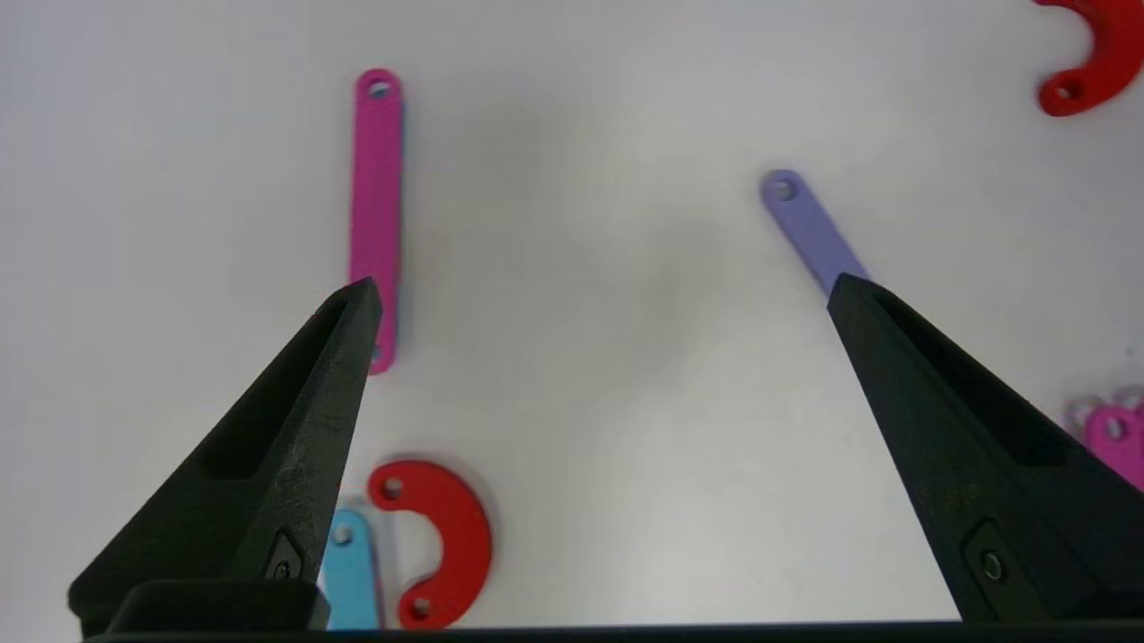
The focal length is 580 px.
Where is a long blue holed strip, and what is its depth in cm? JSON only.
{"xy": [347, 563], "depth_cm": 23.5}
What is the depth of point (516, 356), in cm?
24.9
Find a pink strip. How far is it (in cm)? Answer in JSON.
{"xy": [375, 215], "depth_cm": 24.4}
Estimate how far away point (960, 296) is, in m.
0.245
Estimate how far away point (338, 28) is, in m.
0.267
